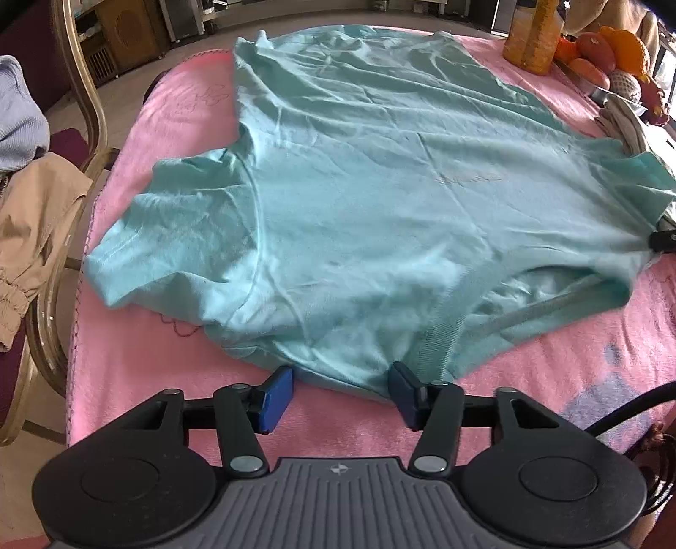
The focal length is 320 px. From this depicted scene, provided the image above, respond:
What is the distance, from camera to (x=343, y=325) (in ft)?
0.543

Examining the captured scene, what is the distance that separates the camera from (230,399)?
0.091 metres

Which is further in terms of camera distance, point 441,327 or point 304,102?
point 304,102

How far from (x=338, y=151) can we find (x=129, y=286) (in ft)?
0.603

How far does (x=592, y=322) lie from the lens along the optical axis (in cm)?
16.5

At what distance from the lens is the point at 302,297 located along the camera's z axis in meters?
0.167

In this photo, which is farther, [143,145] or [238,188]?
[143,145]

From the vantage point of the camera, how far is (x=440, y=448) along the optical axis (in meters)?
0.067

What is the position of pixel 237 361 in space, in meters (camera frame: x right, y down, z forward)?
(-0.057, 0.035, 0.166)

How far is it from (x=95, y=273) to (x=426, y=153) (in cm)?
26.7

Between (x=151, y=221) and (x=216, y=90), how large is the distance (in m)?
0.225

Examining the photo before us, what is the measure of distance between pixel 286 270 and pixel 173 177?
0.134m

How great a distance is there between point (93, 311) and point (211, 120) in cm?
22.1

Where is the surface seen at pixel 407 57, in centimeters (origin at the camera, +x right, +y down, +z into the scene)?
(8.9, -32.5, 32.4)

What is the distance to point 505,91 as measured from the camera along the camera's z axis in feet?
0.901

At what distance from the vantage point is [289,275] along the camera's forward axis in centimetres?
18.0

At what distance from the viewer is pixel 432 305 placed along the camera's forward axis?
17.2 centimetres

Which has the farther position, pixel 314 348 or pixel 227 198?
pixel 227 198

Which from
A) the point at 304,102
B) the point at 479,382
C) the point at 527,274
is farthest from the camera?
the point at 304,102

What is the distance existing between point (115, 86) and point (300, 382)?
2.230 metres

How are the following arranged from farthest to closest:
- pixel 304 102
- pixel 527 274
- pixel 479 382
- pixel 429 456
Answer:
pixel 304 102 > pixel 527 274 > pixel 479 382 > pixel 429 456

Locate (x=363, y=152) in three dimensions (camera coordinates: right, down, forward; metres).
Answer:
(0.018, -0.116, 0.229)

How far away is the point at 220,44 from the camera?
1303mm
